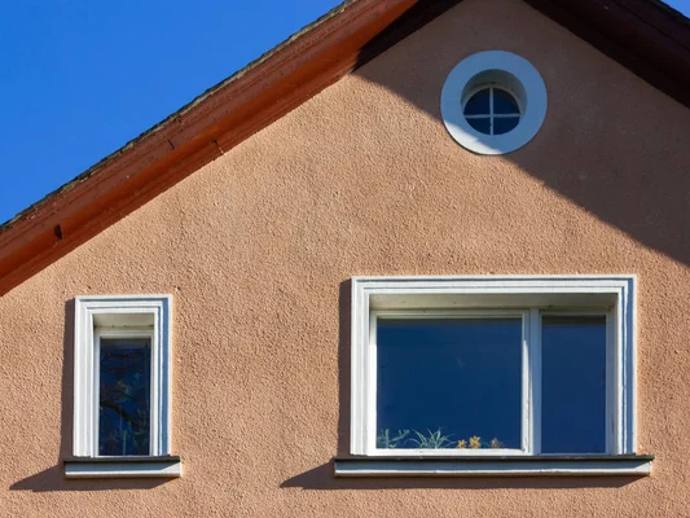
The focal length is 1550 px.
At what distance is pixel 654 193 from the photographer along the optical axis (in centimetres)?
932

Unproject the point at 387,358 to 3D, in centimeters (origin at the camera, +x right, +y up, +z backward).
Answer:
(26, -60, -948)

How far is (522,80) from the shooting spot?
31.3ft

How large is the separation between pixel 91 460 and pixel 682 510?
341cm

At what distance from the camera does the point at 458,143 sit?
31.1 feet

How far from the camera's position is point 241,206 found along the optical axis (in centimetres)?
946

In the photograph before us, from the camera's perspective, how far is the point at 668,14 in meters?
9.24

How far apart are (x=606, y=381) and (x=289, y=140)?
7.91 ft

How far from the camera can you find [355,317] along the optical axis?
9219 millimetres

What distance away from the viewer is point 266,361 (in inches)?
362

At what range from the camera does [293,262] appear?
9.34 meters

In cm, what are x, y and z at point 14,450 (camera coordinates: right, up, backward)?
(-195, -113, -915)

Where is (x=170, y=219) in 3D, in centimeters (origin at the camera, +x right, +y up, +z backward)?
(-106, 24, -946)

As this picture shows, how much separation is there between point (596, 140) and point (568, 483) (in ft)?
6.86

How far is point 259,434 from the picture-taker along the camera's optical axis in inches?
358

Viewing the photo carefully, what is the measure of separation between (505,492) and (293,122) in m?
2.60

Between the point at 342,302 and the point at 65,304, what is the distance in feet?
5.49

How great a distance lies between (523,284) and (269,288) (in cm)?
151
